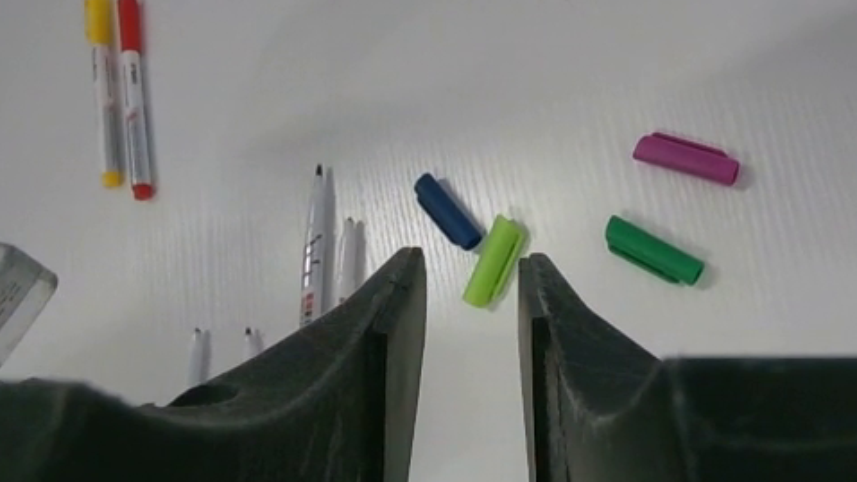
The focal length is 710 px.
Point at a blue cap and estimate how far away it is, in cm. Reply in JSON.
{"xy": [436, 199], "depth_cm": 32.8}
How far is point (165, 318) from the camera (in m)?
0.393
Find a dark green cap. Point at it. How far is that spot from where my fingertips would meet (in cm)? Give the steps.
Where the fingertips would meet: at (484, 261), depth ≈ 14.9 cm
Dark green cap: at (626, 241), depth ≈ 28.9 cm
Ahead = object depth − fingertip depth = 28.9 − 14.9 = 14.0 cm
Right of the fingertips ≈ 5.5 cm
Down from the fingertips ≈ 0.8 cm
Straight-line distance = √(ahead² + right² + down²) = √(14.0² + 5.5² + 0.8²) = 15.1 cm
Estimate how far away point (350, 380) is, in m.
0.083
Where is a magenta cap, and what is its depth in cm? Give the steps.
Location: (658, 149)
Edges: (637, 143), (738, 170)
Size in pixels = √((738 − 637)² + (170 − 143)²) = 105 px
Actual size ≈ 4.2 cm
Depth = focal length × actual size ÷ size in pixels = 710 × 4.2 ÷ 105 = 28.4 cm
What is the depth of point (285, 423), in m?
0.060
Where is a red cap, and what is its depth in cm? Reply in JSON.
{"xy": [129, 6], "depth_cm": 45.6}
